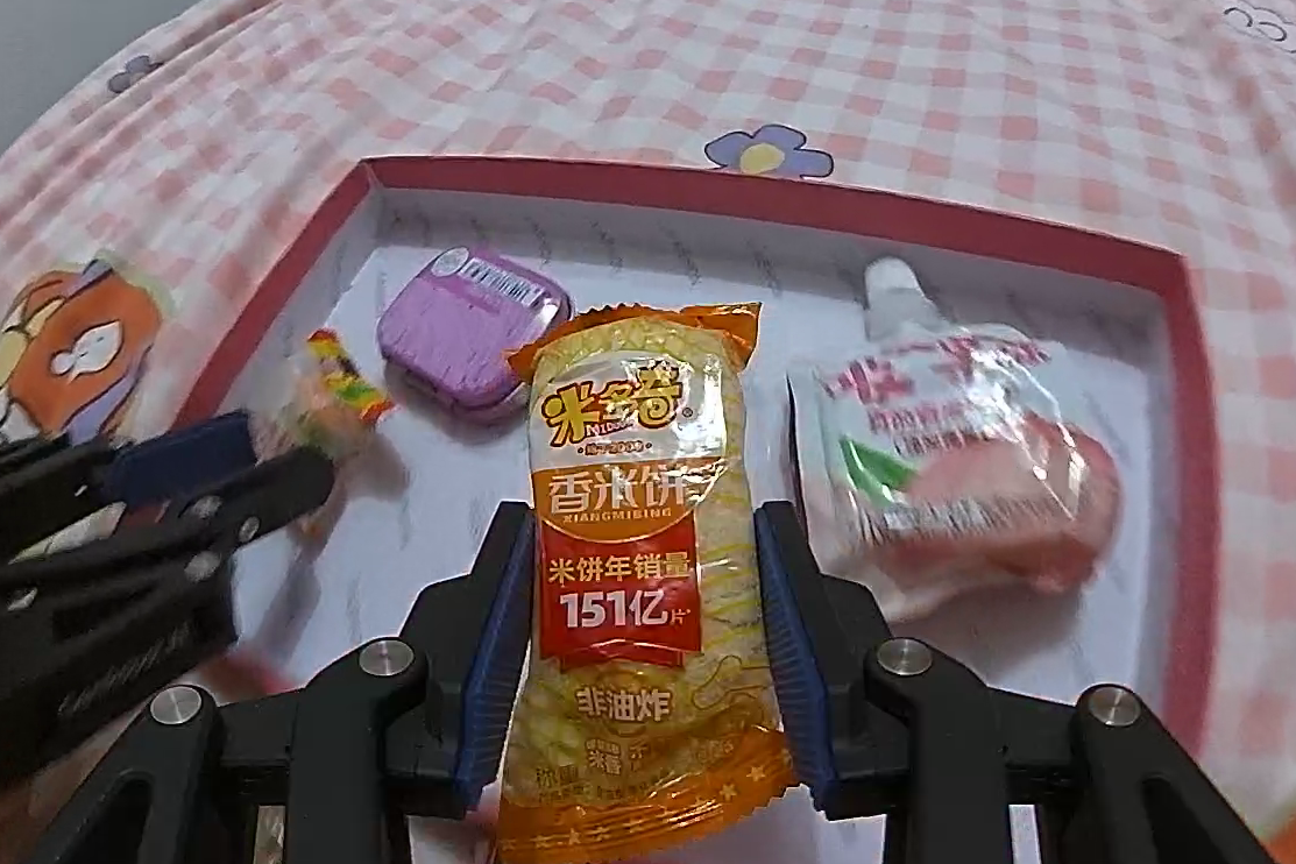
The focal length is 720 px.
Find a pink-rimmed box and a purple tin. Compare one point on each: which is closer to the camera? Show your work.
Pink-rimmed box: at (1191, 466), depth ≈ 13.2 cm
Purple tin: at (464, 338), depth ≈ 20.3 cm
Depths: 13.2 < 20.3
Closer to the camera: pink-rimmed box
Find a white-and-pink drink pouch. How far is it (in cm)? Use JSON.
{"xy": [953, 443], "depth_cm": 14.4}
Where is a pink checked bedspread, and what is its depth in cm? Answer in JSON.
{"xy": [883, 23], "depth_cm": 33.7}
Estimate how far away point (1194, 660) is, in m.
0.106
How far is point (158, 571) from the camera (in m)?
0.116
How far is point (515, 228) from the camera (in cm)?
24.6
